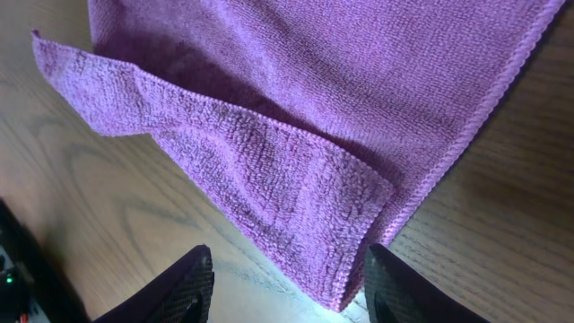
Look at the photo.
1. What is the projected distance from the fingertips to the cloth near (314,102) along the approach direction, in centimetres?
6 centimetres
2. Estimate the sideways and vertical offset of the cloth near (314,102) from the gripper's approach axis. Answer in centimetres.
right by 1 centimetre, up by 4 centimetres
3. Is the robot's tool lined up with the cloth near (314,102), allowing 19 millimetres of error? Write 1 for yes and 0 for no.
0
